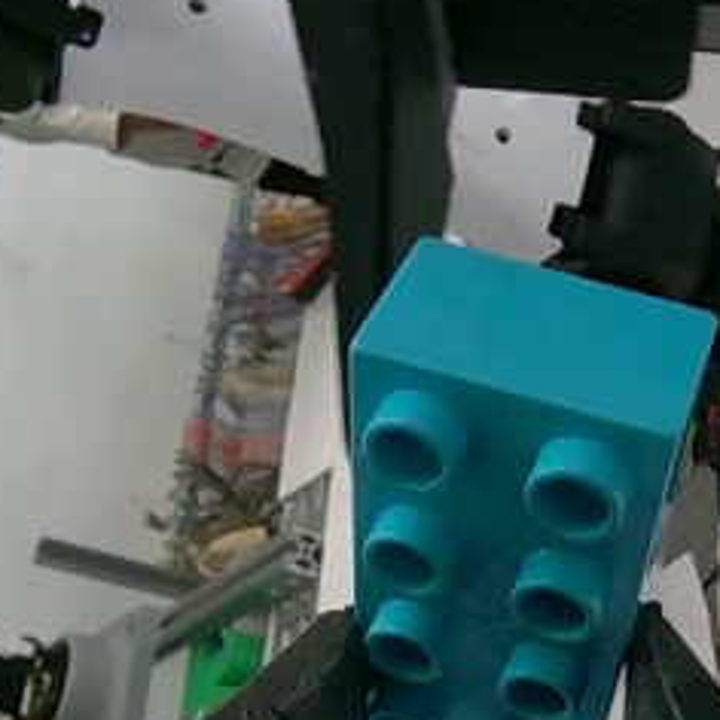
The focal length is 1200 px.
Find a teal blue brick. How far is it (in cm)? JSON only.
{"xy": [498, 367], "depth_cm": 10.9}
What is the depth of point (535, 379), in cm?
10.8
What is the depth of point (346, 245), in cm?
15.5
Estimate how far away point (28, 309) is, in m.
2.286
